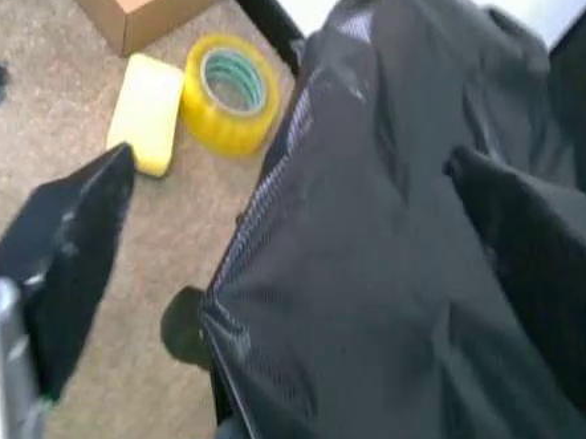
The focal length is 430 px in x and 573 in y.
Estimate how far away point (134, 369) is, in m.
0.386
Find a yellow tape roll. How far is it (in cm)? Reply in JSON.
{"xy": [222, 60], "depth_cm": 56.3}
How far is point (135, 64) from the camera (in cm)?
51.1
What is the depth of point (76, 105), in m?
0.492
